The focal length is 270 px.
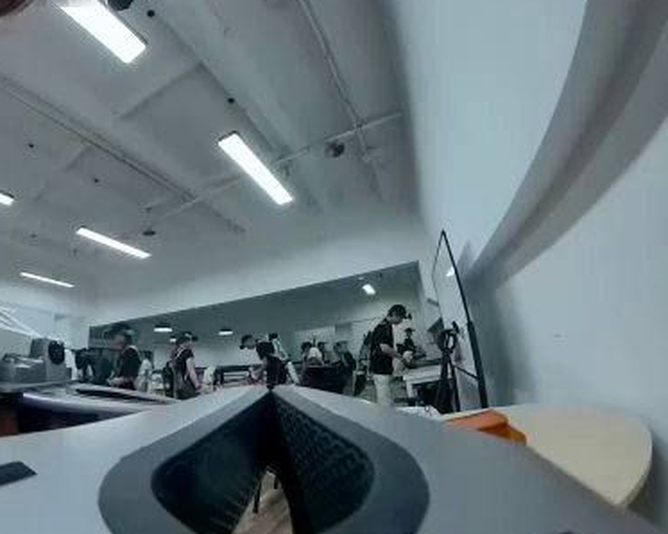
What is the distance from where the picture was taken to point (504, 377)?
73.16 inches

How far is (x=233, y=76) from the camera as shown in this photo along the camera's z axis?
6.026 ft

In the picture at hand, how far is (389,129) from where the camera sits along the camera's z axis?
2.674 metres

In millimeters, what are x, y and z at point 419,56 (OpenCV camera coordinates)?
(536, -1165, 1288)

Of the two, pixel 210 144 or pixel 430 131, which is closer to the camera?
pixel 430 131

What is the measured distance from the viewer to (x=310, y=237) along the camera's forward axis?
4260 millimetres

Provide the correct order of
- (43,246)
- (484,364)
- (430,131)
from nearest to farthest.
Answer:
(430,131) → (484,364) → (43,246)

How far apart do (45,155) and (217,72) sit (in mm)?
2642

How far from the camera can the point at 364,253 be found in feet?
13.073

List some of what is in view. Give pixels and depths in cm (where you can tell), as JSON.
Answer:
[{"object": "table", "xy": [595, 447]}, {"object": "box", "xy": [482, 420], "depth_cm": 78.0}]

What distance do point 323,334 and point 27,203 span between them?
595.4 centimetres

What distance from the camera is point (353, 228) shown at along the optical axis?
13.515 feet

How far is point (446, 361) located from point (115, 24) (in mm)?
3120

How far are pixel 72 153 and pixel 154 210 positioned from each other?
5.331 ft

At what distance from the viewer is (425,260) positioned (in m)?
3.731

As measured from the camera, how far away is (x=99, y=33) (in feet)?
2.769

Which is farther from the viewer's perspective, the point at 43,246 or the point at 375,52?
the point at 43,246

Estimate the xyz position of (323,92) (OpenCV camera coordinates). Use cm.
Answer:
(-4.9, -165.0, 228.4)
